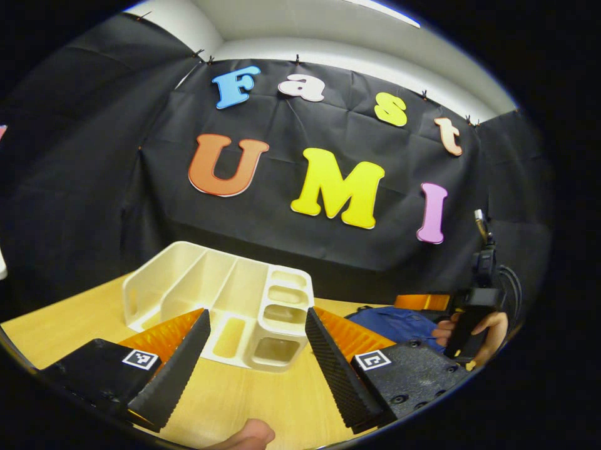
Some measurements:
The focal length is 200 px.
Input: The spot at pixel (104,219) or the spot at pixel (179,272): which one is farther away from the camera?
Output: the spot at pixel (104,219)
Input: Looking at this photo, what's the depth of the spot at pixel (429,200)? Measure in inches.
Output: 31.0 in
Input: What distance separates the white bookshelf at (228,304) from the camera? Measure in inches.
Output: 18.3 in
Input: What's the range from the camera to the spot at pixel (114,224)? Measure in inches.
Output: 22.6 in
